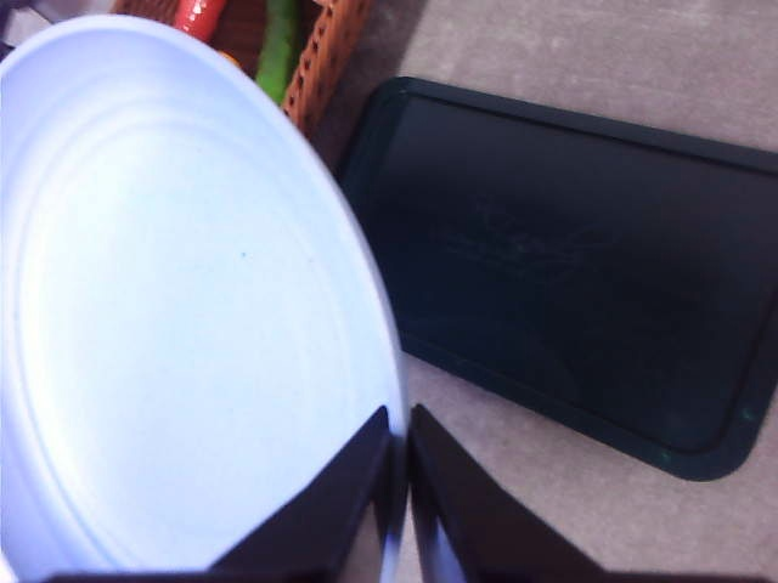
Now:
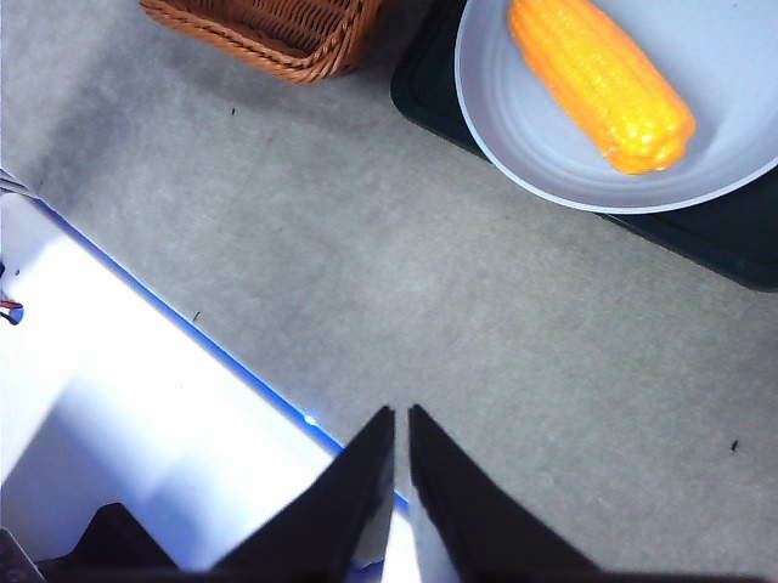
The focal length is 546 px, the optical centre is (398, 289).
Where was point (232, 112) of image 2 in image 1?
hidden
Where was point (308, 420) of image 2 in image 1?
out of view
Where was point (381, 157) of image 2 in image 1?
hidden
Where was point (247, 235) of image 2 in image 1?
hidden
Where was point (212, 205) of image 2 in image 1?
hidden
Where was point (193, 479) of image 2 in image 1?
out of view
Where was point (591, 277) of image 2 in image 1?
[517, 474]
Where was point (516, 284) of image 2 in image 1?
hidden
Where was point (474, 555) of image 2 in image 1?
on the gripper
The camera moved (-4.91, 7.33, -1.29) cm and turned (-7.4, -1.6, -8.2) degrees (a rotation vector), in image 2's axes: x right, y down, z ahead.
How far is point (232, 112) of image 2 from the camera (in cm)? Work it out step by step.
Same point in image 1: hidden, so can't triangulate
Depth ≈ 41.8 cm
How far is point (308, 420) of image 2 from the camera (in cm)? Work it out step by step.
Same point in image 1: out of view, so can't triangulate
Depth ≈ 35.4 cm
